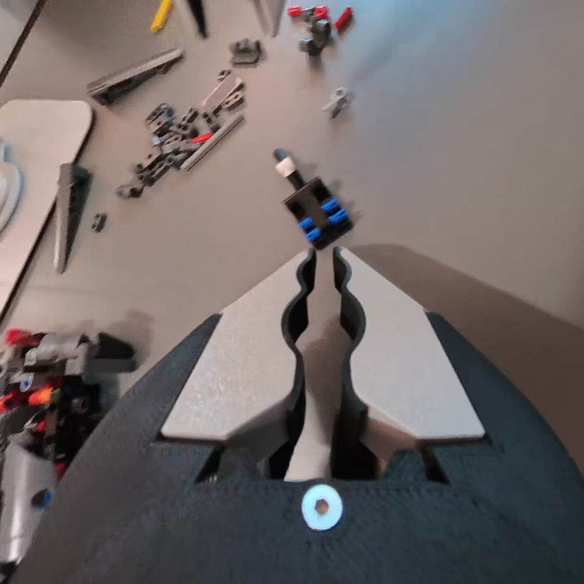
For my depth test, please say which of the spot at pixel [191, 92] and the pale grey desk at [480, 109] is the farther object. spot at pixel [191, 92]
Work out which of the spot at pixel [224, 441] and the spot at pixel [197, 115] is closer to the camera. spot at pixel [224, 441]
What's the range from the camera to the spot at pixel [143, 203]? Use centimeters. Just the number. 24.3
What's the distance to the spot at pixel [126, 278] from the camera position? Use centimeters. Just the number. 23.1
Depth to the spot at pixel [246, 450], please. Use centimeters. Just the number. 6.8
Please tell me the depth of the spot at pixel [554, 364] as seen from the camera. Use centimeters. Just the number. 11.7
